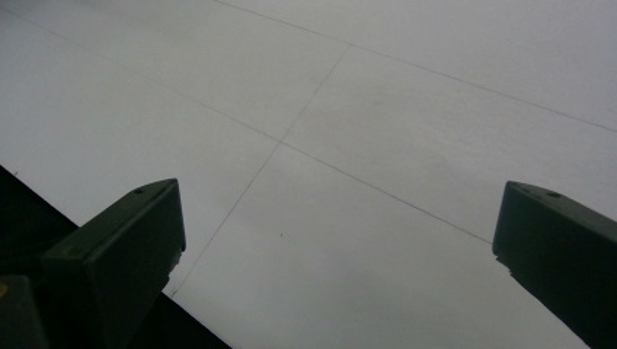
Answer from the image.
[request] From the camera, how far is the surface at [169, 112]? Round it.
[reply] Approx. 0.23 metres.
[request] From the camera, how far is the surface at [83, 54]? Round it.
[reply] Approx. 0.26 metres.
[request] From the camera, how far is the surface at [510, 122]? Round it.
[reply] Approx. 0.19 metres.
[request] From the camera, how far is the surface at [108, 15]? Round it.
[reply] Approx. 0.28 metres.
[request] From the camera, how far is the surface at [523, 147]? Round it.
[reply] Approx. 0.18 metres.
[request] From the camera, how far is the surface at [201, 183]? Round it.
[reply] Approx. 0.20 metres.
